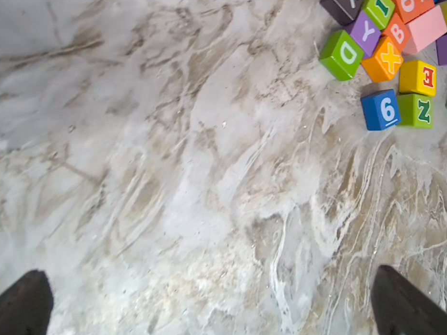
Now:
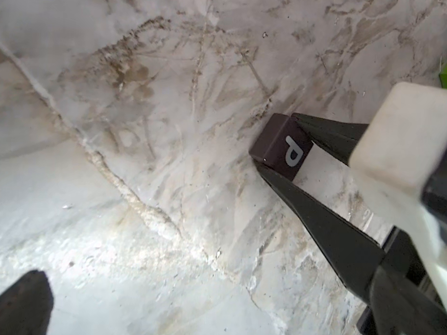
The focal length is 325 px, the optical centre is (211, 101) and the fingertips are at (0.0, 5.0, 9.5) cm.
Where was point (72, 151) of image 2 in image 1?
out of view
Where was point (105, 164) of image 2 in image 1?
out of view
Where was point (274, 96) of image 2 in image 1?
[107, 180]
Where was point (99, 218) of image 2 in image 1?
out of view
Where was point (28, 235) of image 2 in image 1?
out of view
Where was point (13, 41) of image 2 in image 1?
out of view
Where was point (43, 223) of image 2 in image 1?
out of view
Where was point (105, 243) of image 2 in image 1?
out of view
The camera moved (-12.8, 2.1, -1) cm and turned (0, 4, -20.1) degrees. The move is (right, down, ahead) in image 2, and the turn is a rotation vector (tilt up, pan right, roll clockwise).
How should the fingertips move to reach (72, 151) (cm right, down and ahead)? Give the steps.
In image 1: out of view, so can't triangulate
Estimated depth ≈ 14.8 cm
Right of the camera ≈ -6.4 cm
Down from the camera ≈ 2.1 cm
Offset = (right, down, depth) - fingertips = (-6.4, 2.1, 14.8) - (0.0, 5.0, 9.5) = (-6.4, -2.9, 5.3) cm
If I closed now, would that point be between the fingertips? no
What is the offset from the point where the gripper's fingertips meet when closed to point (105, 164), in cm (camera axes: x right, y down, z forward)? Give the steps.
In image 1: out of view, so can't triangulate
Estimated depth ≈ 15.6 cm
Right of the camera ≈ -5.1 cm
Down from the camera ≈ 2.8 cm
Offset = (right, down, depth) - fingertips = (-5.1, 2.8, 15.6) - (0.0, 5.0, 9.5) = (-5.1, -2.2, 6.1) cm
If I closed now, would that point be between the fingertips? no
